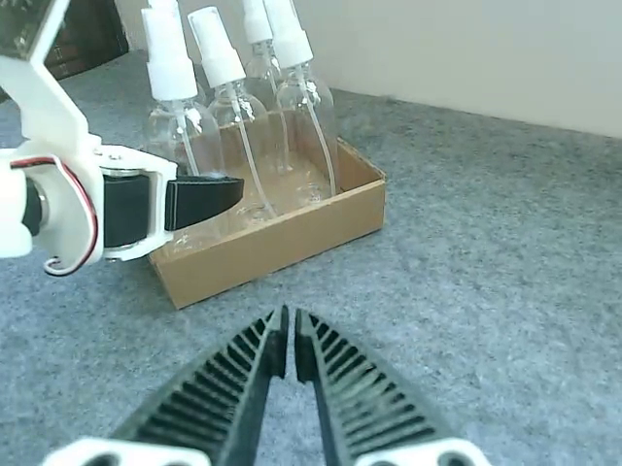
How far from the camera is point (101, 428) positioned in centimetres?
21.4

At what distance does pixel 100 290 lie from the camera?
0.287m

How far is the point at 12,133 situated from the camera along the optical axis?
0.485 m

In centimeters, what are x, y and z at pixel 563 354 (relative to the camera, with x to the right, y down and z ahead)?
(12.4, 6.2, 22.6)

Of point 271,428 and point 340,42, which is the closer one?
point 271,428

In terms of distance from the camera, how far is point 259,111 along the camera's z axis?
0.277 metres

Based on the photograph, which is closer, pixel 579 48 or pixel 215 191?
pixel 215 191

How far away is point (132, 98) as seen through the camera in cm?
53.9

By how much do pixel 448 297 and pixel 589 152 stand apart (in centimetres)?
21.0

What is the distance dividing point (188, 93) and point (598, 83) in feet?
1.107

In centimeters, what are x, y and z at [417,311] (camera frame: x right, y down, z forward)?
(5.6, 4.5, 25.5)

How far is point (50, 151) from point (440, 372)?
20.4cm

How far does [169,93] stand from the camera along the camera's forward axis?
0.217 meters

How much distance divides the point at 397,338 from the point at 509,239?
114 millimetres

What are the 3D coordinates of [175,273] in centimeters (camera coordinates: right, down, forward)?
(-8.3, 2.3, 25.0)

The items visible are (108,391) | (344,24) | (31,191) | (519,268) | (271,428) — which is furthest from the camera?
(344,24)

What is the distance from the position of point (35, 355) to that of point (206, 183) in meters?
0.146

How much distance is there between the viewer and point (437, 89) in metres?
0.449

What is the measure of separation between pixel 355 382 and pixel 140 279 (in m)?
0.234

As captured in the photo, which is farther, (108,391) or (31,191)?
(108,391)

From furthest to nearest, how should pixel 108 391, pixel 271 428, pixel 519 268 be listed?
1. pixel 519 268
2. pixel 108 391
3. pixel 271 428

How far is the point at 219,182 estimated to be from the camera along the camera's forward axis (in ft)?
0.740

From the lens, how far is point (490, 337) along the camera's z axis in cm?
23.7
